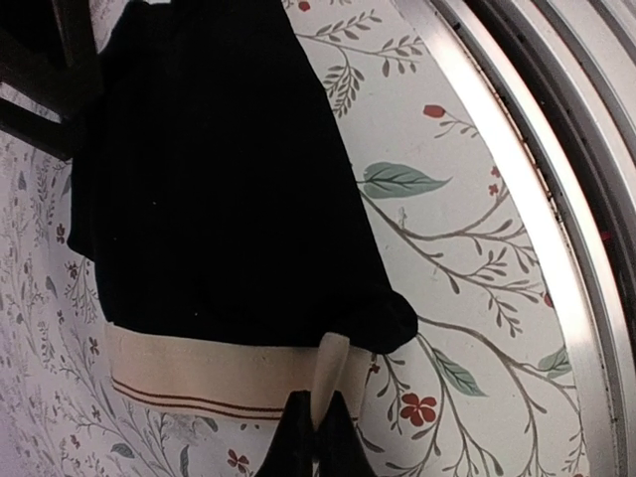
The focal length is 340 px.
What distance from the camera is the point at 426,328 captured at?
0.123 metres

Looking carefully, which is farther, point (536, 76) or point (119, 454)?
point (119, 454)

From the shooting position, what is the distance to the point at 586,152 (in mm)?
105

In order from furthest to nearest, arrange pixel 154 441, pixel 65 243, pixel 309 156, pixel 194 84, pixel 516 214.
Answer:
pixel 65 243, pixel 154 441, pixel 194 84, pixel 309 156, pixel 516 214

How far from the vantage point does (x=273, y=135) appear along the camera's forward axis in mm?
141

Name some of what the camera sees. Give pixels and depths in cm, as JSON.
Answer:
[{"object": "cream waistband", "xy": [199, 373], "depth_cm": 12.4}]

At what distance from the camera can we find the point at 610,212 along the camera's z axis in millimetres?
99

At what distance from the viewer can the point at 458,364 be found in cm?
11.8

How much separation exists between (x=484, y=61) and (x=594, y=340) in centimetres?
12.2

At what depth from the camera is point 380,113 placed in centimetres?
13.1

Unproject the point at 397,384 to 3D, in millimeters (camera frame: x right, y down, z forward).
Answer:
(34, 61, 126)

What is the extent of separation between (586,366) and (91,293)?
0.926ft

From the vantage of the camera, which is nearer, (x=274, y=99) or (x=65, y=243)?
(x=274, y=99)

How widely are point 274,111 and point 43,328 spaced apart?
0.287m

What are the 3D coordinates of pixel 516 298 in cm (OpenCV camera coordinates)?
(7.6, 2.4, 11.1)

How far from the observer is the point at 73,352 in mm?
212

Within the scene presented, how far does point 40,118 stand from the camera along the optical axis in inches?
4.01

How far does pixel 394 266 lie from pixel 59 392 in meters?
0.314
